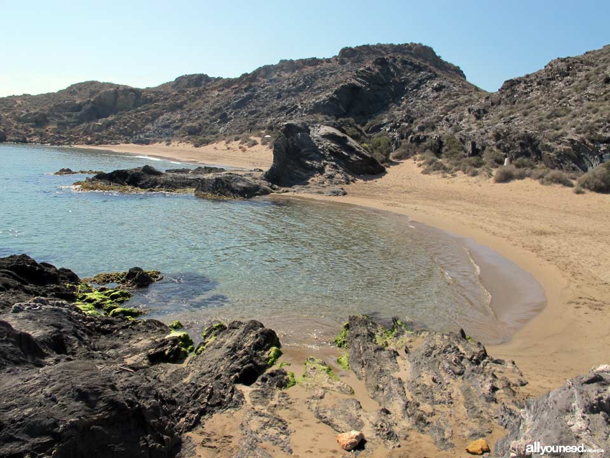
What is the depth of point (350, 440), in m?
4.863
